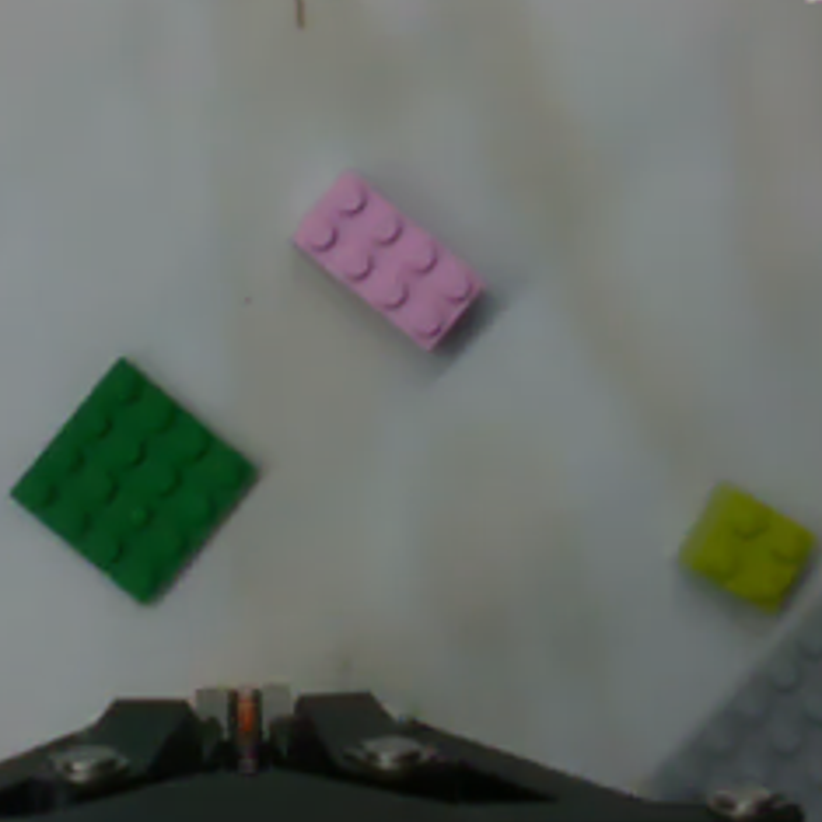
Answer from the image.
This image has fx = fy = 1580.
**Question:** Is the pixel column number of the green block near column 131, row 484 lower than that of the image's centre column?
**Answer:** yes

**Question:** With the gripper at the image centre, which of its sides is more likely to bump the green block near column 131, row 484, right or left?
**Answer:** left

